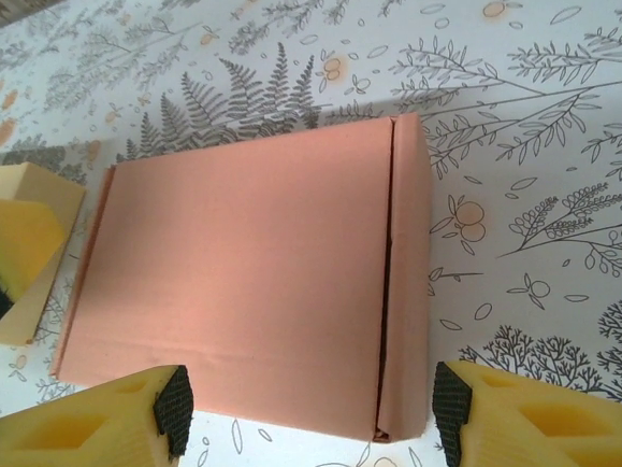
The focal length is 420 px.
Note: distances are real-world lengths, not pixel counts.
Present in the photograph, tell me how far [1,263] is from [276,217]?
0.085 meters

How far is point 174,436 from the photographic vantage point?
0.278ft

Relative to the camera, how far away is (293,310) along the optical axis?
0.445 ft

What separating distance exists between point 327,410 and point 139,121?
23.5 centimetres

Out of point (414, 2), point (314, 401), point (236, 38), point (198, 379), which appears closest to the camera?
point (314, 401)

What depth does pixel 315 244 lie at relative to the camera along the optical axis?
0.140 m

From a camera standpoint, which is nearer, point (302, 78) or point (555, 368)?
point (555, 368)

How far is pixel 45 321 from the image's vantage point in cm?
25.7

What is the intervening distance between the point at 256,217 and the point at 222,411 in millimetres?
66

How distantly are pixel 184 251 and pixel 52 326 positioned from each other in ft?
0.483

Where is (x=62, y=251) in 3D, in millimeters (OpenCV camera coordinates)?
(-161, 11, 268)

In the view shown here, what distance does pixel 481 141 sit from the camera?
0.169 metres

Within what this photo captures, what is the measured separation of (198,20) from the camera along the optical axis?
28.5cm

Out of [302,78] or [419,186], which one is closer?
[419,186]

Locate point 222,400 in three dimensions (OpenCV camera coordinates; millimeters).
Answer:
(-29, 55, 138)

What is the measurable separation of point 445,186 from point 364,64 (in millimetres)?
81

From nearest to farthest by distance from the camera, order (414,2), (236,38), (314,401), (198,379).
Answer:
(314,401) < (198,379) < (414,2) < (236,38)

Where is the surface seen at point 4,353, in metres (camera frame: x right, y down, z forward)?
(-0.196, 0.076, 0.265)

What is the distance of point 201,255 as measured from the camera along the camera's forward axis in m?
0.160

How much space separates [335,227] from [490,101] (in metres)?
0.092

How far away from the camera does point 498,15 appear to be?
7.22 inches

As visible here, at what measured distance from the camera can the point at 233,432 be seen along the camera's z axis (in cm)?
17.8

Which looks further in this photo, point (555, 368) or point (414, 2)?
point (414, 2)
